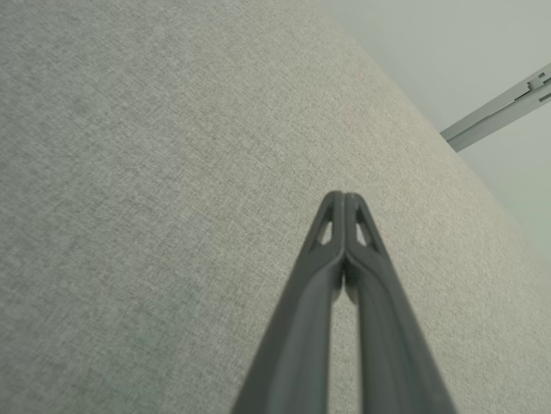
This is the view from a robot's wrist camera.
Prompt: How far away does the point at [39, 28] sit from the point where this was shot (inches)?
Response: 6.2 inches, roughly.

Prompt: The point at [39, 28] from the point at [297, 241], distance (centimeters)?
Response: Around 15.7 centimeters.

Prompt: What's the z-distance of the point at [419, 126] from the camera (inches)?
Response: Roughly 14.2 inches.

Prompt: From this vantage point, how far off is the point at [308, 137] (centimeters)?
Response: The camera is 22.4 centimeters from the point at [308, 137].

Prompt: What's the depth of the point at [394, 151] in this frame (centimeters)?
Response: 28.5 centimeters from the camera.

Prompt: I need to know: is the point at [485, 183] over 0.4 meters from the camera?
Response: Yes

